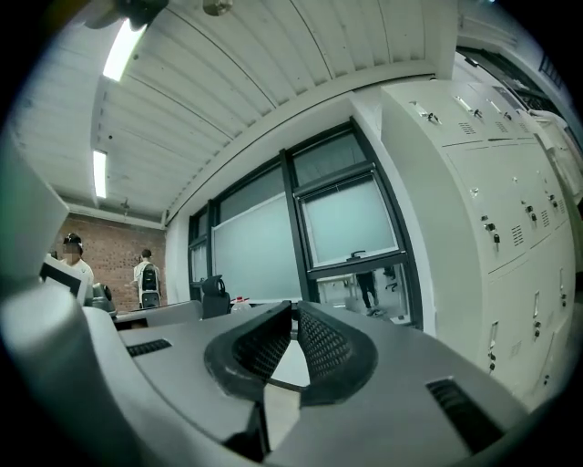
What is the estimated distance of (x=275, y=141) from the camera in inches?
57.37

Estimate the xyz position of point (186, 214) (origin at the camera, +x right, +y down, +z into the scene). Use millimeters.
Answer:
(-2384, -456, 2562)

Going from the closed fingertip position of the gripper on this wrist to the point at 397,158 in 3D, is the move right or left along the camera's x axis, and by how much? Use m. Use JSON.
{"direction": "right", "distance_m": 0.616}

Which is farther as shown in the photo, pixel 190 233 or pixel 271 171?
pixel 190 233

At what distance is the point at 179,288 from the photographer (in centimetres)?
210.1

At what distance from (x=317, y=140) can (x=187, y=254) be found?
3.090m

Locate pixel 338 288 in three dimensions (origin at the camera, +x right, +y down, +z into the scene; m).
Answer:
(0.415, 0.503, 1.222)

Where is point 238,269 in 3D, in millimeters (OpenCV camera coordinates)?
(-758, 459, 1751)

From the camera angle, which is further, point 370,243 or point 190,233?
point 190,233

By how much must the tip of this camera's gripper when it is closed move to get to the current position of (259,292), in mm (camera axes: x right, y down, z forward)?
(-410, 619, 1426)

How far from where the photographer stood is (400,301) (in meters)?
0.980

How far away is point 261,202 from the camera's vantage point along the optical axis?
1709mm

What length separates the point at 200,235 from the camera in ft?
7.965

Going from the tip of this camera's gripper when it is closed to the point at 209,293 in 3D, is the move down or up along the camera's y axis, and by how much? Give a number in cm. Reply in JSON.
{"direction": "down", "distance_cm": 40.4}

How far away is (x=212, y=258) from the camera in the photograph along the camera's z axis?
203.4 centimetres

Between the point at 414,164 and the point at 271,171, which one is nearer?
the point at 414,164

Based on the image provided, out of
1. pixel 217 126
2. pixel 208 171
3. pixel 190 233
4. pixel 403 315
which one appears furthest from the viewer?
pixel 190 233

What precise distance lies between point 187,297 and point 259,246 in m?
2.073

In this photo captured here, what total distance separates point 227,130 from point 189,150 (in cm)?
65.4

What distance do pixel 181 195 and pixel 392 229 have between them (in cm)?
342.3

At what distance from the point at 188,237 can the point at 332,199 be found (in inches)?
114.88

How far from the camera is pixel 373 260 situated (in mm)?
998

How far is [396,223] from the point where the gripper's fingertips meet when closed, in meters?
1.157

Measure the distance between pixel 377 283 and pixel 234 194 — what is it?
91.51 inches

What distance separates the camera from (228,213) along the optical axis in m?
2.158

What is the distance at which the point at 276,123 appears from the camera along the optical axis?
1.310 m

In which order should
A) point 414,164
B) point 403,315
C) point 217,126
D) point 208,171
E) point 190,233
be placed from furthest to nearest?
point 190,233, point 208,171, point 217,126, point 403,315, point 414,164
